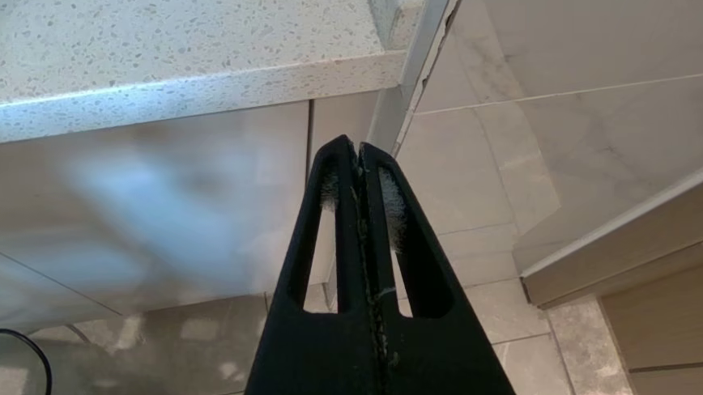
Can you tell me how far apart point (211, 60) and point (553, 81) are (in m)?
0.196

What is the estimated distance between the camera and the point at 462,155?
39.7cm

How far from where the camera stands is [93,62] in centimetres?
24.5

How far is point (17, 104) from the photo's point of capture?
0.234m

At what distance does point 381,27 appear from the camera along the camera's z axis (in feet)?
0.867

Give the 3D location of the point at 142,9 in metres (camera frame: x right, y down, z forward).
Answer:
(-0.111, -0.100, 0.264)

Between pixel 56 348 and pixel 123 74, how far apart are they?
0.746m

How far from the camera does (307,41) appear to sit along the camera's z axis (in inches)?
10.39

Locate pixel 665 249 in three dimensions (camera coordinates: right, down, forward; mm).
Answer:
(338, 56, 595)

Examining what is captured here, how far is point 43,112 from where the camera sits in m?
0.243

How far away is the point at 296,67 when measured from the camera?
25.9 centimetres

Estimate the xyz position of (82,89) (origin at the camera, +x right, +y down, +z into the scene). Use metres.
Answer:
(-0.130, -0.052, 0.238)

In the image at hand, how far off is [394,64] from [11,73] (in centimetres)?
19.2

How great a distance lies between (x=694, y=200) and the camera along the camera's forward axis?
0.532 meters

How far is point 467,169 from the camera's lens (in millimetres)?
428
